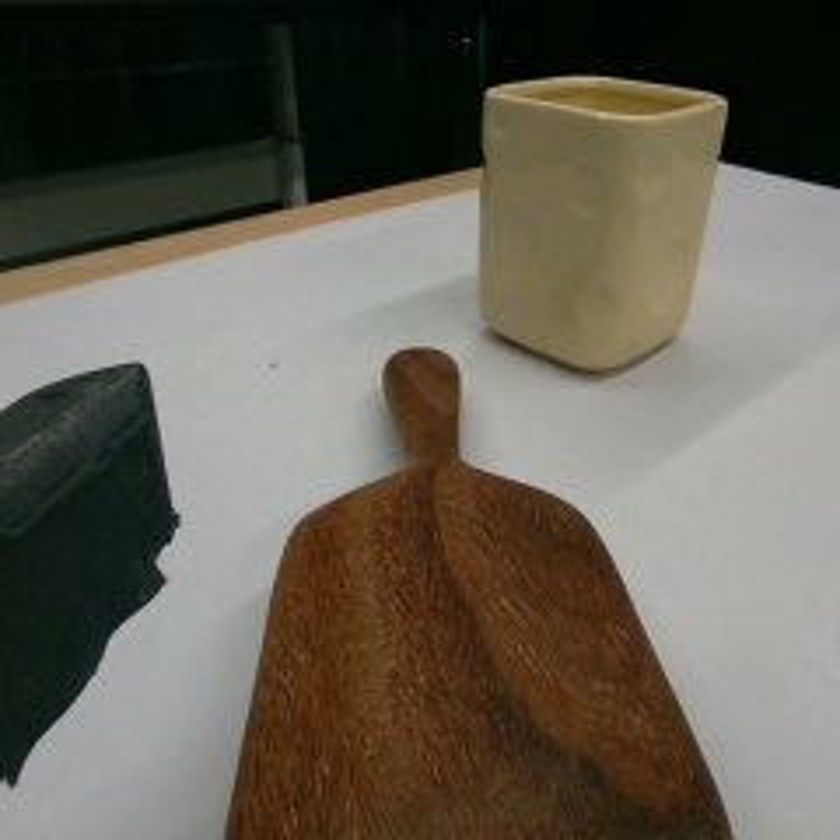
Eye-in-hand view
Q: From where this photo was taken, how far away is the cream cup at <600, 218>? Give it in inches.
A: about 11.5 inches
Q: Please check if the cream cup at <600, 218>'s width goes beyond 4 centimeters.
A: yes
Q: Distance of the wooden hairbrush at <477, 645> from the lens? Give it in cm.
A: about 14.4 centimeters
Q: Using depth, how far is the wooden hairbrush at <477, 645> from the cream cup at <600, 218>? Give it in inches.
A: about 7.7 inches
